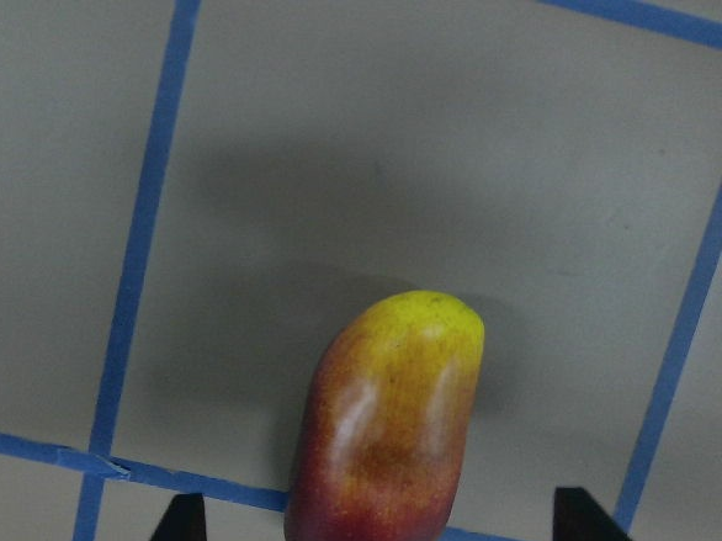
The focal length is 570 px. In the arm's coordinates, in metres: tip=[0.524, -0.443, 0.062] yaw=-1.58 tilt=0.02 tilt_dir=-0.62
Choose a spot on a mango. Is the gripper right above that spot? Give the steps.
Mango: at (392, 393)
Where the gripper would land: (369, 470)
Gap right in the picture ≈ 0.008 m
Gap up in the picture ≈ 0.025 m
Picture right, in the arm's axes = (cos(yaw), sin(yaw)) = (cos(-1.58), sin(-1.58)) = (-0.009, -1.000)
Picture up, in the arm's axes = (-sin(yaw), cos(yaw)) = (1.000, -0.009)
Move = gap right · picture right + gap up · picture up = 0.008 · (-0.009, -1.000) + 0.025 · (1.000, -0.009) = (0.025, -0.008) m
Goal = tip + move = (0.524, -0.443) + (0.025, -0.008) = (0.549, -0.451) m
Distance to move = √(0.025² + (-0.008)²) = 0.026 m
Lined up (within 0.02 m)? 0.026 ≥ 0.02, so no
